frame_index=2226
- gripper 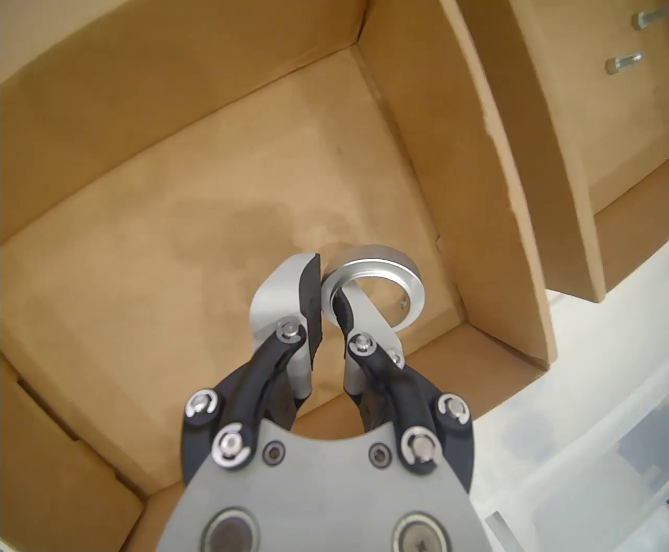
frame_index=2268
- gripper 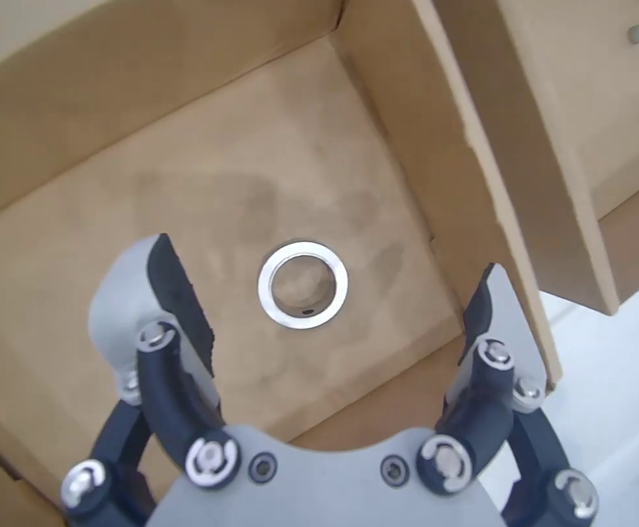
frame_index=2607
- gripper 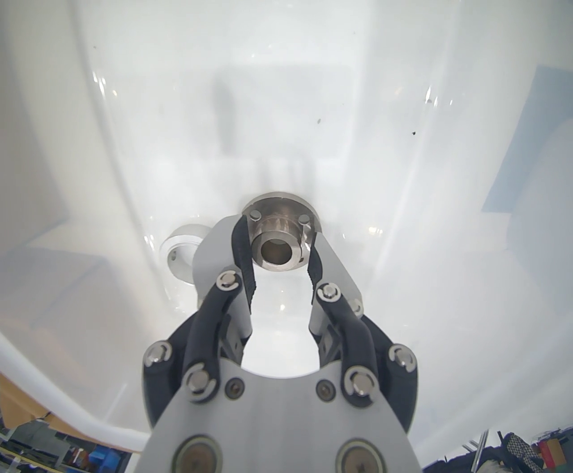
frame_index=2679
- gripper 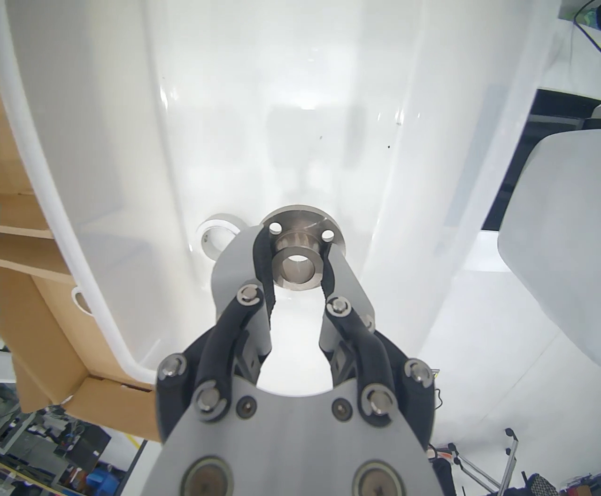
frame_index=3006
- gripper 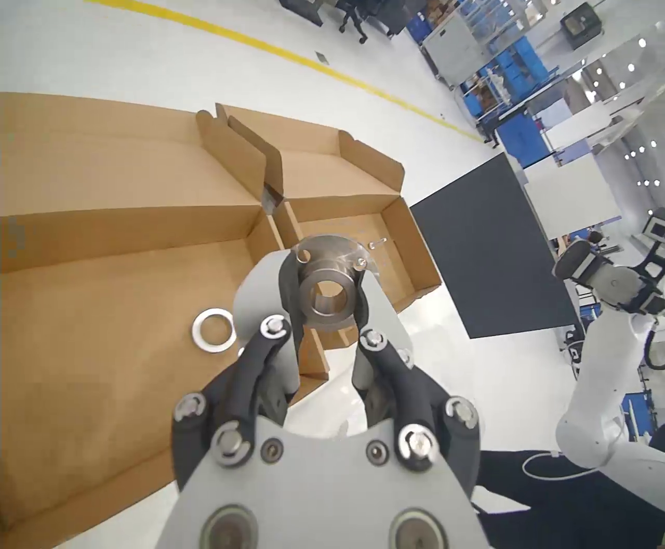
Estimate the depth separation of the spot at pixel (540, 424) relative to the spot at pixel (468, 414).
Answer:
107.2 inches more distance.
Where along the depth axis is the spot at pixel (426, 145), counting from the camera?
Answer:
Approximately 123.4 inches.
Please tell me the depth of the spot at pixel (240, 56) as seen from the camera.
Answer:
Roughly 59.3 inches from the viewpoint.
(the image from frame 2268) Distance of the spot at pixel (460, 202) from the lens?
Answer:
It's roughly 5.5 inches from the lens.
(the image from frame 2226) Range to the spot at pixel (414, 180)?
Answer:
Roughly 6.3 inches.
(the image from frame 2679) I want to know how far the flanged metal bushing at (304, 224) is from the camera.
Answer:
The camera is 4.9 inches from the flanged metal bushing at (304, 224).
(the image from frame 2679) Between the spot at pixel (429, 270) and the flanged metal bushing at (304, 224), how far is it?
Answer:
Just about 5.6 inches.
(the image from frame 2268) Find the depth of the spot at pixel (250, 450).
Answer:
Its depth is about 2.4 inches.
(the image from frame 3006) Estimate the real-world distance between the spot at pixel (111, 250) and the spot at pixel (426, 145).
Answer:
144.6 inches
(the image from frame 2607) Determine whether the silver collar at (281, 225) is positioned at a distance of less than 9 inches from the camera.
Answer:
Yes
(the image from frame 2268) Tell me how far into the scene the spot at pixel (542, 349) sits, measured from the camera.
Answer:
Estimated at 5.6 inches.
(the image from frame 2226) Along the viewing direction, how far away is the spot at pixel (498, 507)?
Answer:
10.5 inches or so.
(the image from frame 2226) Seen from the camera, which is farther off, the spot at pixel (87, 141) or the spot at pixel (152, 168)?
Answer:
The spot at pixel (152, 168) is farther.
